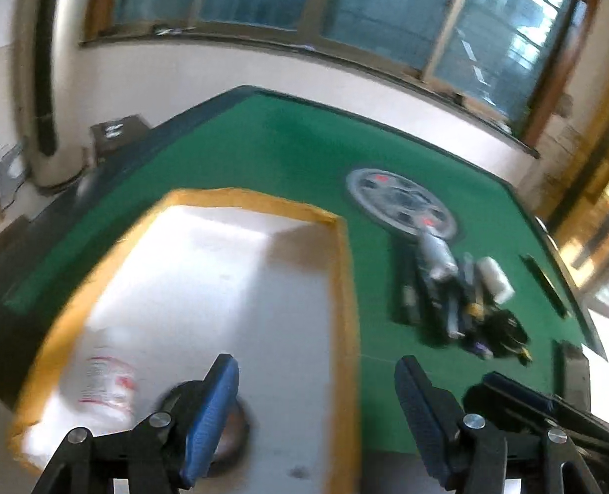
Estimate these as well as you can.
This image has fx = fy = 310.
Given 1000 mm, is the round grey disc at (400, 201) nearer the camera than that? yep
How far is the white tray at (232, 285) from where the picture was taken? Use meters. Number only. 0.261
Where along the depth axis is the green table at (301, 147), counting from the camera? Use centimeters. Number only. 54.0
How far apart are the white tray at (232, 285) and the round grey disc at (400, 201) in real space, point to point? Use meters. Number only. 0.326
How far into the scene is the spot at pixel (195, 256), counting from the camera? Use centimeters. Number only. 27.5
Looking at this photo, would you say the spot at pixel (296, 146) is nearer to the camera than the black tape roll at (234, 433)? nope
